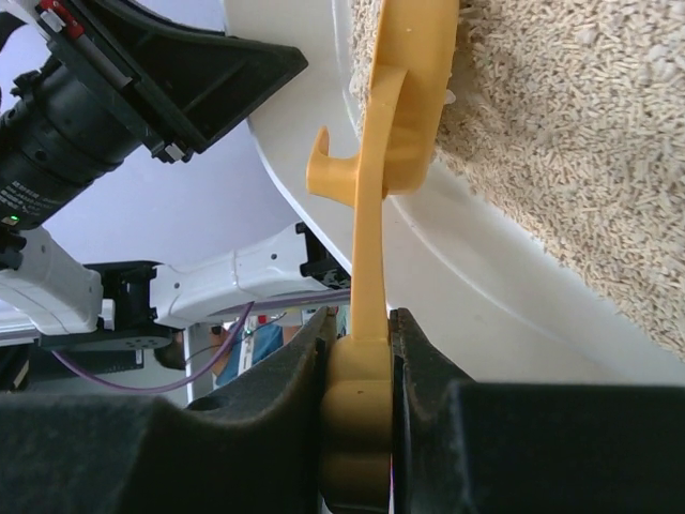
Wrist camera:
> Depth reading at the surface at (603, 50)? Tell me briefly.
Approximately 6.1 inches.
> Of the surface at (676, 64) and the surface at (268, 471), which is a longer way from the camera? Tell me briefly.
Probably the surface at (676, 64).
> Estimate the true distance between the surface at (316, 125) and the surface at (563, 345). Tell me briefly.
Looks like 7.9 inches.
